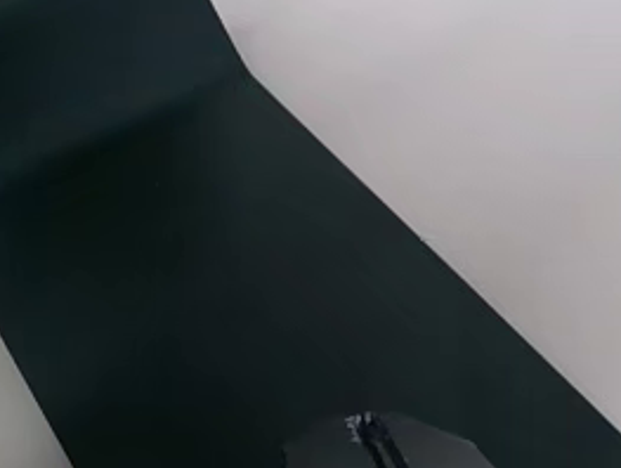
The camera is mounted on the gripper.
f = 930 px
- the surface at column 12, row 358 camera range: 113 mm
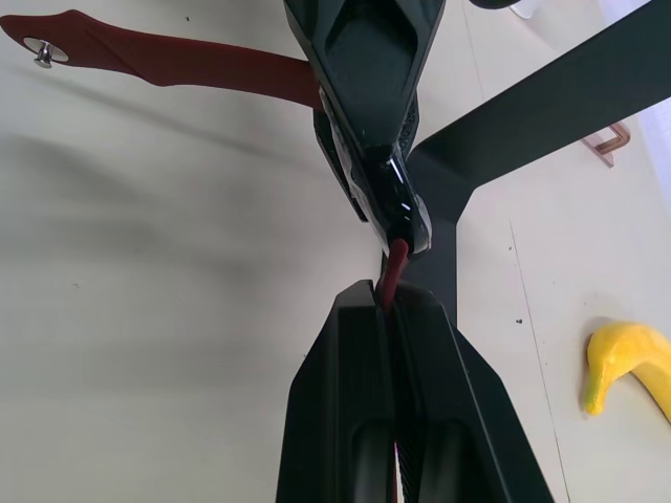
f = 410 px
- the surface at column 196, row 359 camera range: 136 mm
